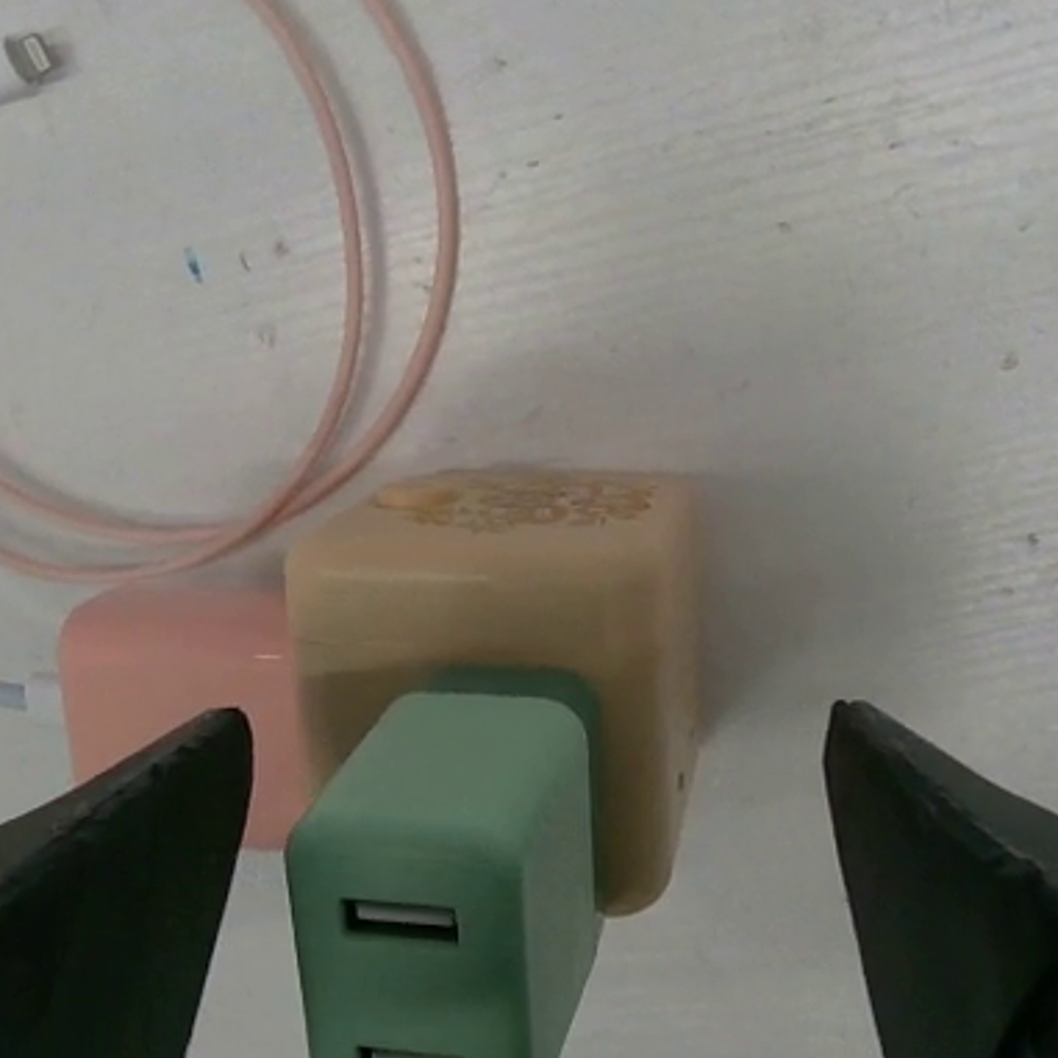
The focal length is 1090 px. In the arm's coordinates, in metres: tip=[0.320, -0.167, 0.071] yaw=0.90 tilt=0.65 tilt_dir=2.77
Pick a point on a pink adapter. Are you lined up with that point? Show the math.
Pink adapter: pixel (168, 684)
Spot straight below the gripper: (541, 717)
Gap right in the picture ≈ -0.065 m
Gap up in the picture ≈ -0.005 m (measured in the arm's xy plane; from this camera angle, the point appears above the landing spot)
Picture right, in the arm's axes = (cos(yaw), sin(yaw)) = (cos(0.90), sin(0.90)) = (0.622, 0.783)
Picture up, in the arm's axes = (-sin(yaw), cos(yaw)) = (-0.783, 0.622)
Move = gap right × picture right + gap up × picture up = -0.065 × (0.622, 0.783) + (-0.005) × (-0.783, 0.622) = (-0.037, -0.054) m
Goal = tip + move = (0.320, -0.167) + (-0.037, -0.054) = (0.283, -0.221) m
Distance to move = √((-0.037)² + (-0.054)²) = 0.065 m
Lined up (within 0.02 m)? 0.065 ≥ 0.02, so no
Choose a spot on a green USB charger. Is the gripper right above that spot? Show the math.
Green USB charger: pixel (445, 934)
Spot straight below the gripper: (541, 717)
Gap right in the picture ≈ 0.001 m
Gap up in the picture ≈ -0.006 m
Picture right, in the arm's axes = (cos(yaw), sin(yaw)) = (cos(0.90), sin(0.90)) = (0.622, 0.783)
Picture up, in the arm's axes = (-sin(yaw), cos(yaw)) = (-0.783, 0.622)
Move = gap right × picture right + gap up × picture up = 0.001 × (0.622, 0.783) + (-0.006) × (-0.783, 0.622) = (0.005, -0.003) m
Goal = tip + move = (0.320, -0.167) + (0.005, -0.003) = (0.325, -0.170) m
Distance to move = √(0.005² + (-0.003)²) = 0.006 m
Lined up (within 0.02 m)? 0.006 < 0.02, so yes
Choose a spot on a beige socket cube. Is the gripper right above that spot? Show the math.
Beige socket cube: pixel (501, 628)
Spot straight below the gripper: (541, 717)
Gap right in the picture ≈ -0.005 m
Gap up in the picture ≈ 0.014 m
Picture right, in the arm's axes = (cos(yaw), sin(yaw)) = (cos(0.90), sin(0.90)) = (0.622, 0.783)
Picture up, in the arm's axes = (-sin(yaw), cos(yaw)) = (-0.783, 0.622)
Move = gap right × picture right + gap up × picture up = -0.005 × (0.622, 0.783) + 0.014 × (-0.783, 0.622) = (-0.014, 0.005) m
Goal = tip + move = (0.320, -0.167) + (-0.014, 0.005) = (0.306, -0.162) m
Distance to move = √((-0.014)² + 0.005²) = 0.015 m
Lined up (within 0.02 m)? 0.015 < 0.02, so yes
